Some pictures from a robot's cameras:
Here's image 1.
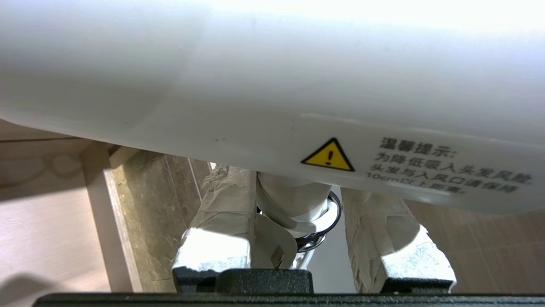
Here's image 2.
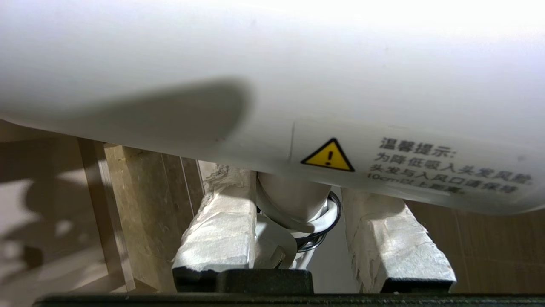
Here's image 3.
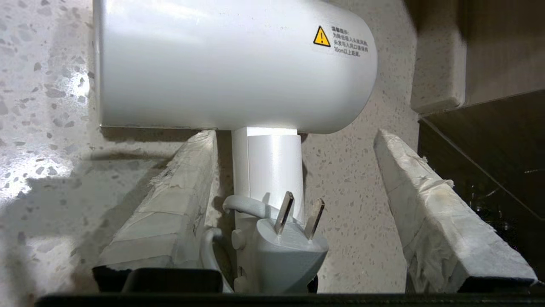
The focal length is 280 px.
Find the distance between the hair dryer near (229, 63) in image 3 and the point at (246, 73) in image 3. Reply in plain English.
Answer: distance from the hair dryer near (229, 63) in image 3 to the point at (246, 73) in image 3 is roughly 7 mm
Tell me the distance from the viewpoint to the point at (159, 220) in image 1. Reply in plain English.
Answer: Along the camera's viewing axis, the point at (159, 220) in image 1 is 708 mm out.
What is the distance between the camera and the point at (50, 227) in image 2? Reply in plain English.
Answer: The camera is separated from the point at (50, 227) in image 2 by 622 mm.
